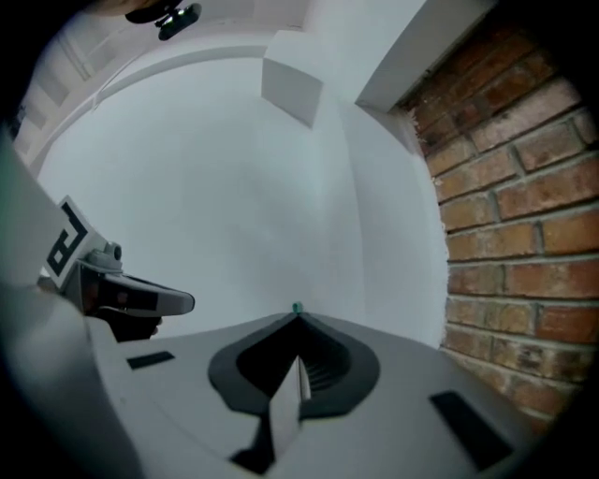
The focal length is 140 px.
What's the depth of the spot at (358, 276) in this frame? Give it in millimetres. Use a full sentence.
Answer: The picture puts the spot at (358, 276) at a depth of 189 millimetres.
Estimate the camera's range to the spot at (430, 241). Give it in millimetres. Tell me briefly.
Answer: The depth of the spot at (430, 241) is 208 millimetres.
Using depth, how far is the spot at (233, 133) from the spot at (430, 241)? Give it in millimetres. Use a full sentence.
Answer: Between the spot at (233, 133) and the spot at (430, 241), the distance is 526 millimetres.
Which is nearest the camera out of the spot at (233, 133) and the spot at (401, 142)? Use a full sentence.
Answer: In the depth comparison of the spot at (233, 133) and the spot at (401, 142), the closer one is the spot at (401, 142).
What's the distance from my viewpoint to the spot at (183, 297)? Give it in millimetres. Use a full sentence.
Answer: The spot at (183, 297) has a depth from the camera of 129 millimetres.
